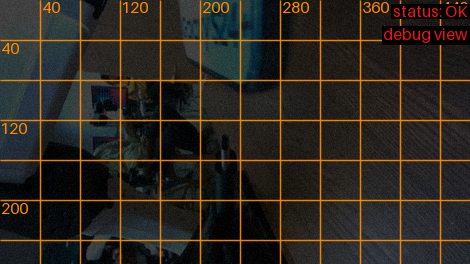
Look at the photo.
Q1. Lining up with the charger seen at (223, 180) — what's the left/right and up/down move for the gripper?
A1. Left: 0.3 cm, then up: 2.1 cm.

